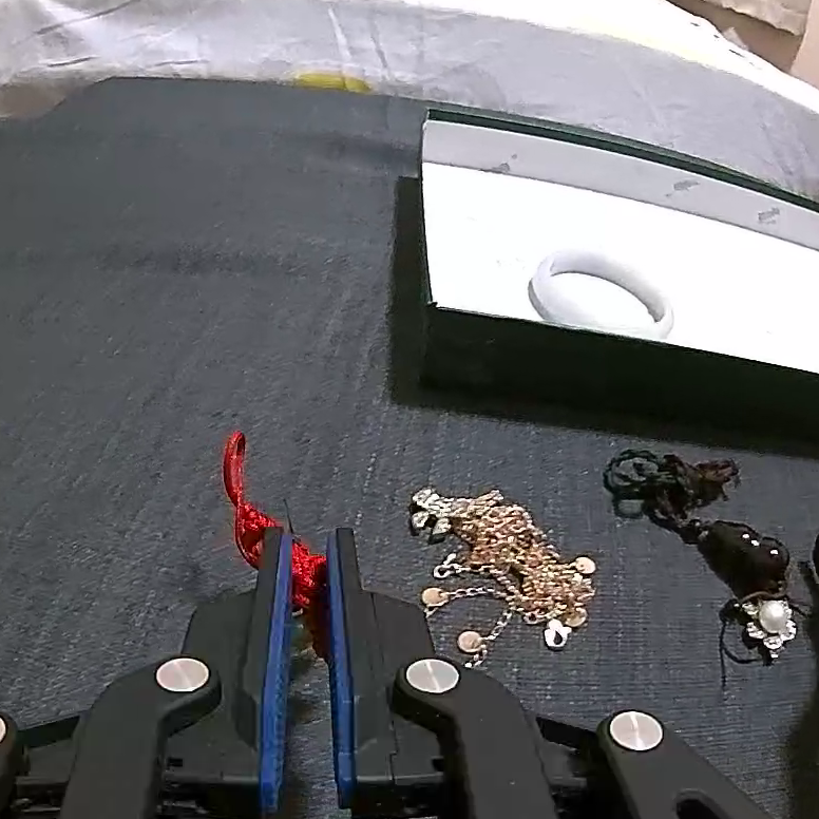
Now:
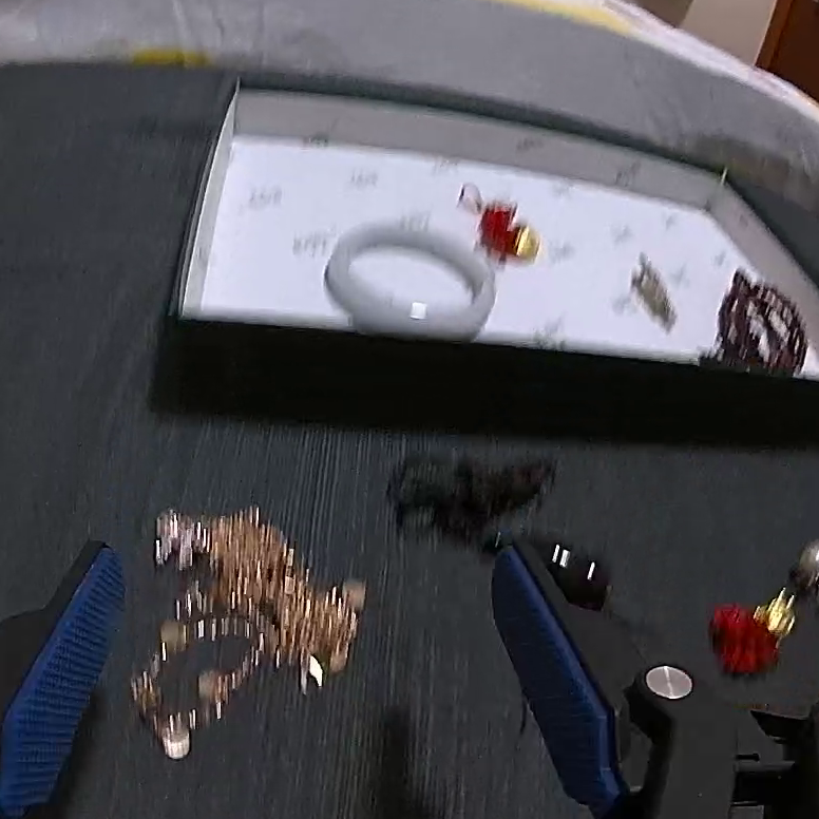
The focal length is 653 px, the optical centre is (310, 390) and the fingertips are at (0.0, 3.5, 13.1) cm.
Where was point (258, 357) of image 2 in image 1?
[495, 354]
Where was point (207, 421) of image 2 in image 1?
[443, 409]
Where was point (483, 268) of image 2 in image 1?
[661, 292]
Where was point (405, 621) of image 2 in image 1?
[627, 591]
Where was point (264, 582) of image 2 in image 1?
[512, 551]
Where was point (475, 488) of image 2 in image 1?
[681, 480]
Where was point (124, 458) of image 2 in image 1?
[372, 437]
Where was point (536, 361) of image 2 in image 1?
[725, 373]
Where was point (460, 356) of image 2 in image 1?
[669, 362]
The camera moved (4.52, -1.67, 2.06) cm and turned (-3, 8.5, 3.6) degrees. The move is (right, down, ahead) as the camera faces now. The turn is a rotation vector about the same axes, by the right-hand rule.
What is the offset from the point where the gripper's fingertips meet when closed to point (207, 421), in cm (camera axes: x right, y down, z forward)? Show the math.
In image 1: (443, 409)
Lens distortion: small
Without the rotation = (443, 409) rotated by (3, -8.5, -3.6) degrees = (344, 370)
Disparity in x = 344 - 207 = 137 px
Pixels from centre = 344 - 310 = 34 px
Depth = (focal length · move right - pixels from centre · move ahead) / disparity = (653 · 4.52 - 34 · 2.06) / 137 = (2951.56 - 70.04) / 137 = 2881.52 / 137 = 21.0 cm
Right of the camera = (x - centre x) · depth / focal length = (207 - 310) · 21.0 / 653 = -3.3 cm
Down from the camera = (y - centre y) · depth / focal length = (421 - 390) · 21.0 / 653 = 1.0 cm
Offset = (right, down, depth) - fingertips = (-3.3, 1.0, 21.0) - (0.0, 3.5, 13.1) = (-3.3, -2.5, 7.9) cm
Between the fingers? no
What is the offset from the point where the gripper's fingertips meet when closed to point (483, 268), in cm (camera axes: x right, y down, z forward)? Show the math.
In image 1: (661, 292)
Lens distortion: too large to triangulate
Estimated depth ≈ 26.9 cm
Right of the camera ≈ 7.4 cm
Down from the camera ≈ -5.2 cm
Offset = (right, down, depth) - fingertips = (7.4, -5.2, 26.9) - (0.0, 3.5, 13.1) = (7.4, -8.7, 13.8) cm
Between the fingers? no
